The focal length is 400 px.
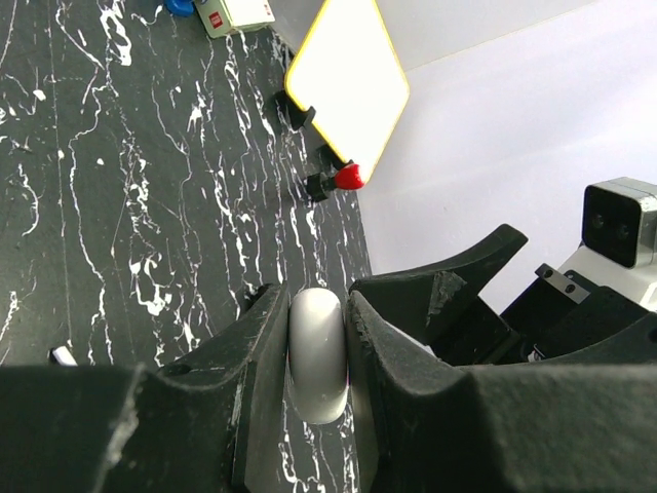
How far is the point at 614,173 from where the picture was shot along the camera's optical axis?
0.65 metres

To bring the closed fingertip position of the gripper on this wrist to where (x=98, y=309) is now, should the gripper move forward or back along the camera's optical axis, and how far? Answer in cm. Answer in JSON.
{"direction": "forward", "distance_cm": 9.1}

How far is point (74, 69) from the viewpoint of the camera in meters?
0.26

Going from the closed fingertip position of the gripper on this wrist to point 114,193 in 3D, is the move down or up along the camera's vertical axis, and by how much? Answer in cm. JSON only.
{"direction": "up", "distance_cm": 5.6}

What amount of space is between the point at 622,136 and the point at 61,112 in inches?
30.60

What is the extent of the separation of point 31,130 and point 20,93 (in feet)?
0.07

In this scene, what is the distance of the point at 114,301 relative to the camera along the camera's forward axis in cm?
25.2

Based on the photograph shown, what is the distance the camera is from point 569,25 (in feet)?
2.30

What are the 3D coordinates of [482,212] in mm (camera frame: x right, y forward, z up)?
(295, 732, 68)

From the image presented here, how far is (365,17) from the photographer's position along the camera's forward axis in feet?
1.95

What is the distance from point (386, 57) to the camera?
2.200 feet

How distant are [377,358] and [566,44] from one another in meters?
0.84

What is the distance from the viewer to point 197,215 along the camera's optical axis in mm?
344

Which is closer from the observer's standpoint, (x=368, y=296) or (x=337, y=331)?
(x=337, y=331)

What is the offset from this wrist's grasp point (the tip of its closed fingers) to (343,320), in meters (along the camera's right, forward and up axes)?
(0.010, 0.000, -0.008)

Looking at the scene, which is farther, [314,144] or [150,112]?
[314,144]

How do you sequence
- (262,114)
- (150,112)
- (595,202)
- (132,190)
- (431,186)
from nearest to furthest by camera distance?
1. (595,202)
2. (132,190)
3. (150,112)
4. (262,114)
5. (431,186)

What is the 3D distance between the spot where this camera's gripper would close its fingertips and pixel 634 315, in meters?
0.16

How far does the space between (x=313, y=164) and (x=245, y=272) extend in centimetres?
27.7

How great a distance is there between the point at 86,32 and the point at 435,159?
63.0 cm

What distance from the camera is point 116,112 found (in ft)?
0.94

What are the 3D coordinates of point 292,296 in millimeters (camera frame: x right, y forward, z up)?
(-33, 463, -54)

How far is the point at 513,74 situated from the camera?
0.73m

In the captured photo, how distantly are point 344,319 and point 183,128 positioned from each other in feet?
0.91

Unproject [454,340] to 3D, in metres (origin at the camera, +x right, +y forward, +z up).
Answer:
(0.090, 0.270, -0.061)

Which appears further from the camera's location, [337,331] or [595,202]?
[595,202]

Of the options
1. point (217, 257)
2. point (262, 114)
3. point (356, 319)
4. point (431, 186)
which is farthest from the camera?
point (431, 186)
